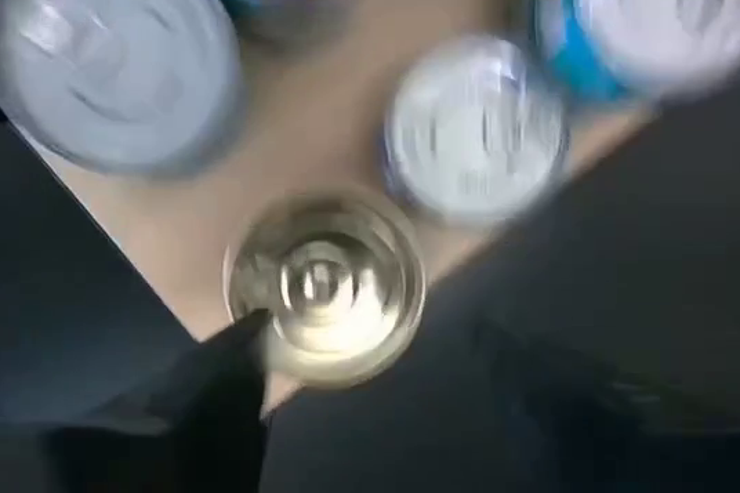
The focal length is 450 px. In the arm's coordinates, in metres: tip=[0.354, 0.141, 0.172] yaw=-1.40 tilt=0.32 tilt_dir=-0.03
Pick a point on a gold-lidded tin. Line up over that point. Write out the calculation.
Gold-lidded tin: pixel (327, 285)
Where the gripper would land: (345, 288)
Offset right in the picture ~ -0.007 m
Offset up in the picture ~ 0.001 m
Picture right, in the arm's axes = (cos(yaw), sin(yaw)) = (cos(-1.40), sin(-1.40)) = (0.170, -0.985)
Picture up, in the arm's axes = (-sin(yaw), cos(yaw)) = (0.985, 0.170)
Move = offset right * picture right + offset up * picture up = -0.007 * (0.170, -0.985) + 0.001 * (0.985, 0.170) = (0.000, 0.007) m
Goal = tip + move = (0.354, 0.141) + (0.000, 0.007) = (0.354, 0.148) m
Length of the move = sqrt(0.000**2 + 0.007**2) = 0.007 m
Lined up already (within 0.02 m)? 0.007 < 0.02, so yes
